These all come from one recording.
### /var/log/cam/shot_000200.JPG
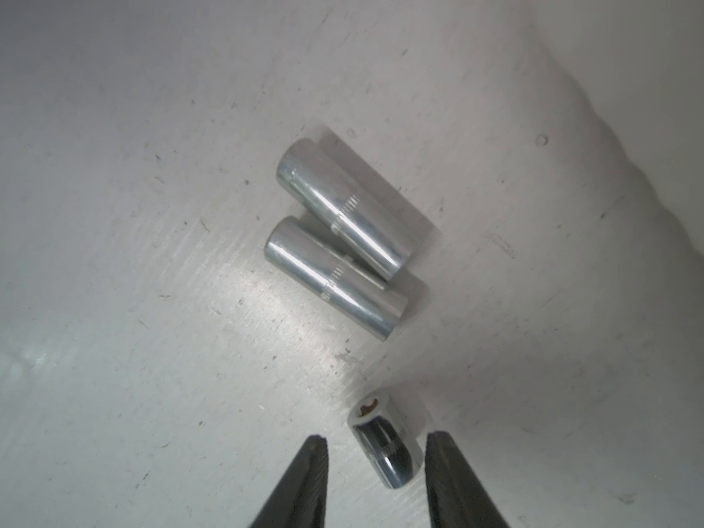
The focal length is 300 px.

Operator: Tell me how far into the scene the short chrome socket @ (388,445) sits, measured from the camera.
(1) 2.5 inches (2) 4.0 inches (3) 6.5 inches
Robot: (2)
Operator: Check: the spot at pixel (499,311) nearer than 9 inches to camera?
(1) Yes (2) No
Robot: (1)
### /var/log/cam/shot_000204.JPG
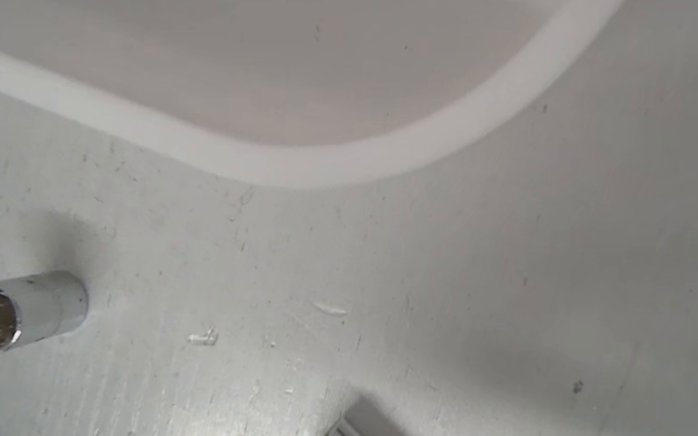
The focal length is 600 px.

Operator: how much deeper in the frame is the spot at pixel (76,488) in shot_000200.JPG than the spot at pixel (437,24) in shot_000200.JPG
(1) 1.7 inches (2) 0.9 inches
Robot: (1)
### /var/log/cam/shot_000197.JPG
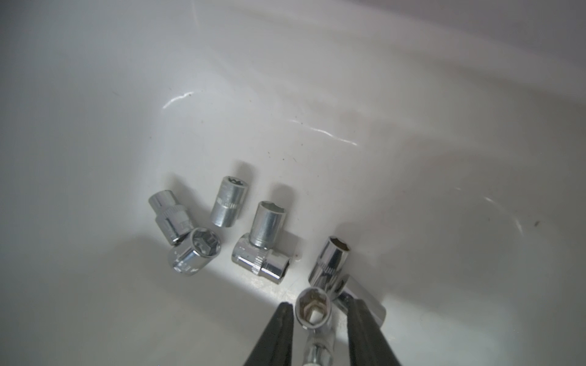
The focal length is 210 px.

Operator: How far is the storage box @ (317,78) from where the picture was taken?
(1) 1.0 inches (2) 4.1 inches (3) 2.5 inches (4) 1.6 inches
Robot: (2)
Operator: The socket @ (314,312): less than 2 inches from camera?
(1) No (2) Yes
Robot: (1)
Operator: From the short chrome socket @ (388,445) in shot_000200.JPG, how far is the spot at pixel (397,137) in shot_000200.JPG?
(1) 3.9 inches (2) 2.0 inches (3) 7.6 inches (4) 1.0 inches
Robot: (1)
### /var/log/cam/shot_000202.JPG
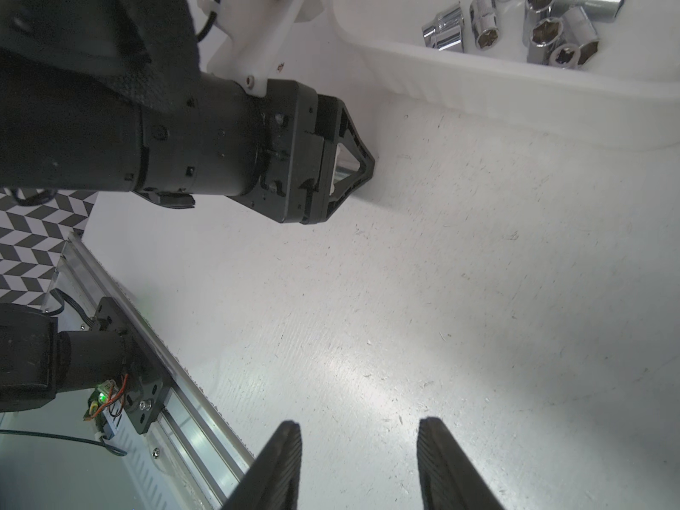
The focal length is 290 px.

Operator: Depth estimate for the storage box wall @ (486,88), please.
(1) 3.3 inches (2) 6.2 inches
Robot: (2)
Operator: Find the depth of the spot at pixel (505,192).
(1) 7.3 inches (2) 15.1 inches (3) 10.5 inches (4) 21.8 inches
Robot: (1)
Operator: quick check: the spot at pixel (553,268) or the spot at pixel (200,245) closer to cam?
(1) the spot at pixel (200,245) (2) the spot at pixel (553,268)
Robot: (2)
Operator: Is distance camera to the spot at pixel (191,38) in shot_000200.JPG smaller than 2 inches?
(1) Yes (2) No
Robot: (2)
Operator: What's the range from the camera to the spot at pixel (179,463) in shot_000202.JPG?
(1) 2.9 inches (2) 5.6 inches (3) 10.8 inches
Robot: (3)
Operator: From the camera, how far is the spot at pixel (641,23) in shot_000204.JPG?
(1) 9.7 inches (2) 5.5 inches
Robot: (2)
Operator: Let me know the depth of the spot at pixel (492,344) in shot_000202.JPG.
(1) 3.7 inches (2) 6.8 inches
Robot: (2)
